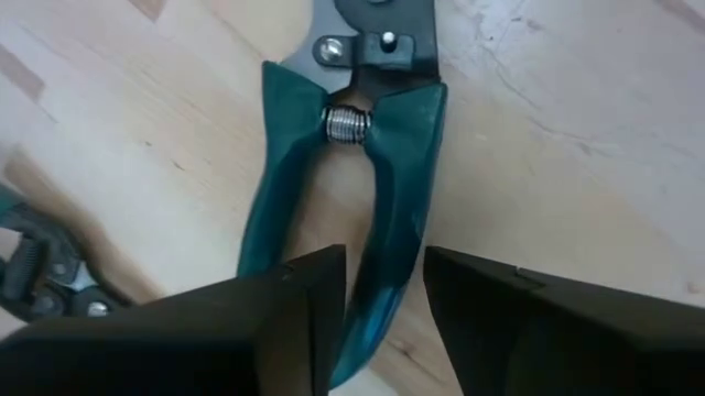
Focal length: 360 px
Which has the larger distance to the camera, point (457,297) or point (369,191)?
Point (369,191).
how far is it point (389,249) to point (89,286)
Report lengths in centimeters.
11.5 centimetres.
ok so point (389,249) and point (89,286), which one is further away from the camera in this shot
Point (89,286).
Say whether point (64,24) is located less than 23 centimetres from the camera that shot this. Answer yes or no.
Yes.
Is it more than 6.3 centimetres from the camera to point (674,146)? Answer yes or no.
Yes.
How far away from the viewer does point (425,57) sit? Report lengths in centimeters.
9.4 centimetres.
